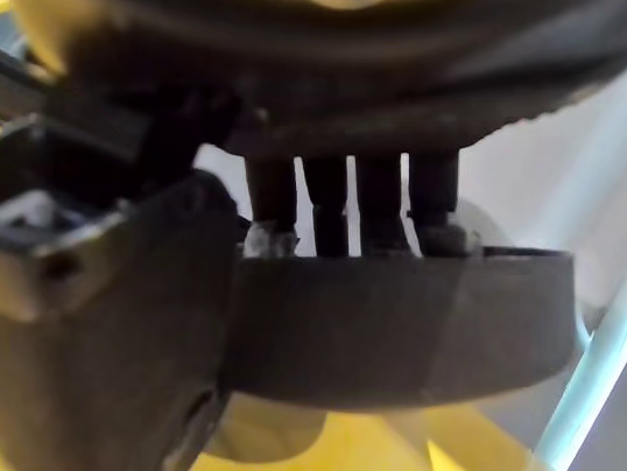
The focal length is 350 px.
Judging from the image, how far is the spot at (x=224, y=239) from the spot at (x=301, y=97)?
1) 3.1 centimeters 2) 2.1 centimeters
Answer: 1
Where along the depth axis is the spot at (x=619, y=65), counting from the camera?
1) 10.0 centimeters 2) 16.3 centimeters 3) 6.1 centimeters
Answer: 3
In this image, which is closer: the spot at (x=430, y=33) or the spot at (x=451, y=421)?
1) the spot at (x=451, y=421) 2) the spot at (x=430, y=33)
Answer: 2
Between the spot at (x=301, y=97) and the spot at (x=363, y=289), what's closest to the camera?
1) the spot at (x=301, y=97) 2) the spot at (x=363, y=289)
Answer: 1
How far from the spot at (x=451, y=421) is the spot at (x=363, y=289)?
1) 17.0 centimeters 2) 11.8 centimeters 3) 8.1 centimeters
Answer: 2
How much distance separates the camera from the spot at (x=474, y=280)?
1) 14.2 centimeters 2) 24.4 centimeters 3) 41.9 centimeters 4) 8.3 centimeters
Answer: 4
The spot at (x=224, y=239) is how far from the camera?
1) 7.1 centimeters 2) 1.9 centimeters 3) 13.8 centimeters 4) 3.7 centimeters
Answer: 1
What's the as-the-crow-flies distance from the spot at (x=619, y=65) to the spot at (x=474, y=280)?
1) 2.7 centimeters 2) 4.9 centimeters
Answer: 2
